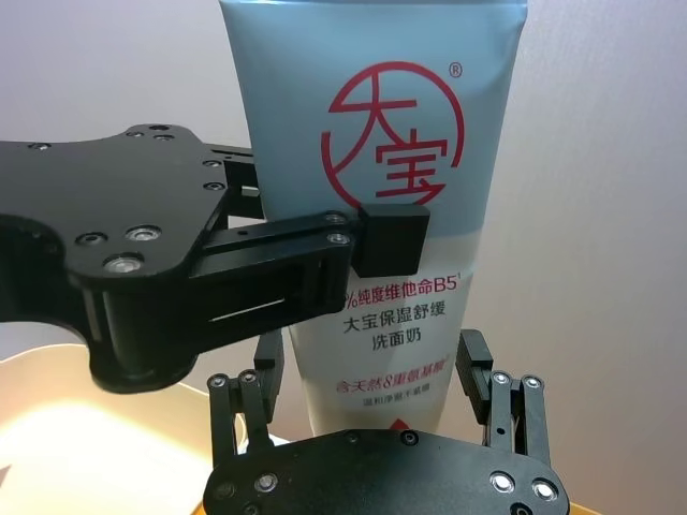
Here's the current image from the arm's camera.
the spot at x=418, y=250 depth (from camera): 10.4 cm
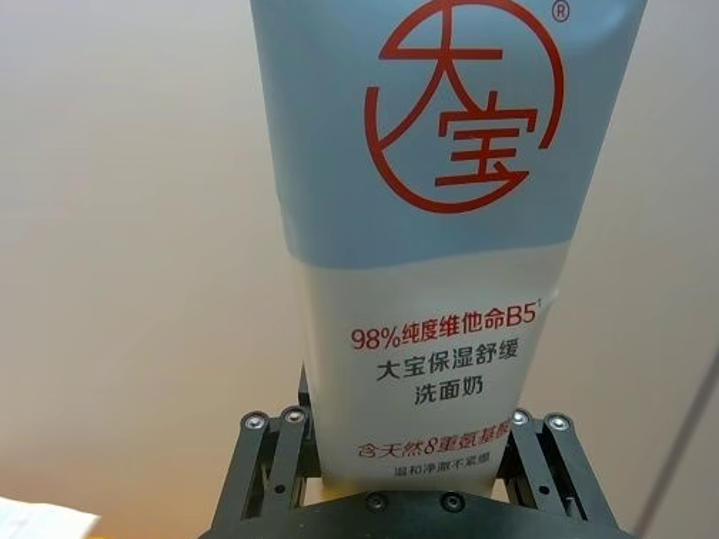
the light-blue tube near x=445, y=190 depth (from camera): 9.8 cm
